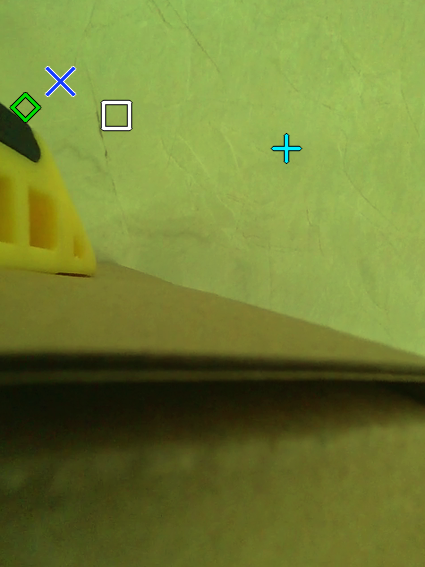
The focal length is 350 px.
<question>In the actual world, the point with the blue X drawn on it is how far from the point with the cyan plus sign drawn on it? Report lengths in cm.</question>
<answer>11.2</answer>
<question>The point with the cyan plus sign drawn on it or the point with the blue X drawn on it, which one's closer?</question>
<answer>point with the blue X drawn on it</answer>
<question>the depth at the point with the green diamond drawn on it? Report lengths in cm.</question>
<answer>12.4</answer>
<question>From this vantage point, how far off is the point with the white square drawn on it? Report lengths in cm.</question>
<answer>14.0</answer>
